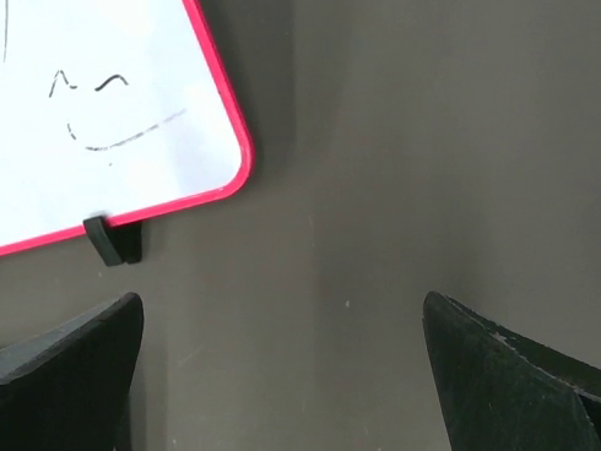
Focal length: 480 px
**Question:** how far is the red-framed whiteboard at column 69, row 98 away from the gripper tips
**Answer:** Around 6.8 inches.

